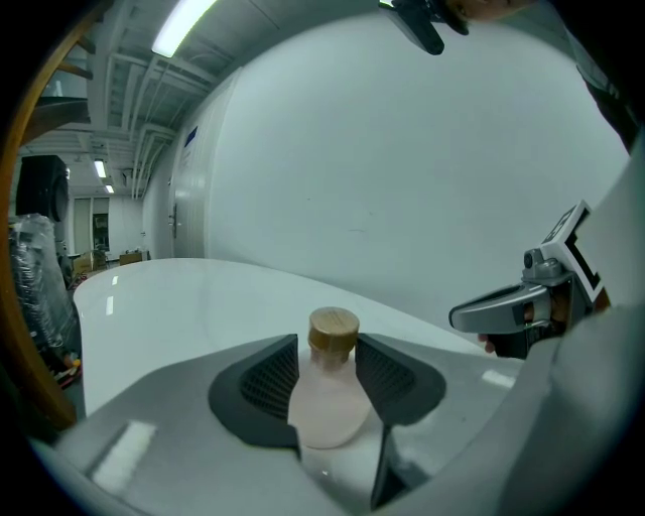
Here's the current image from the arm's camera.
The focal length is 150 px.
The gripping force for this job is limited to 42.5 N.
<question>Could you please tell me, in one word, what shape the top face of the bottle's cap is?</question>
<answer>Round</answer>
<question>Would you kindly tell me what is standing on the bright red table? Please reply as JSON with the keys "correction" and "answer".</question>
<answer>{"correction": "The table is white, not bright red.", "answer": "A small pale bottle with a wooden-looking cap is at the table, between the gripper's jaws."}</answer>
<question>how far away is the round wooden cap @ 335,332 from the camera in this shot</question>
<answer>8cm.</answer>
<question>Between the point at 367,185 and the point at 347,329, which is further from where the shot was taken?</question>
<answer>The point at 367,185.</answer>
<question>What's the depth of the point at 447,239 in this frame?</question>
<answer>29cm.</answer>
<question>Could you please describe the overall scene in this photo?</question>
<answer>A gripper's two dark jaws are on either side of a small pale bottle with a wooden-looking cap, at a glossy white table. Another gripper-like device is visible on the right, next to a plain white wall. On the left, the room stretches back under a ceiling with pipes and bright lights.</answer>
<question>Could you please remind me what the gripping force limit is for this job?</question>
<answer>The gripping force limit for this job is 42.5 N.</answer>
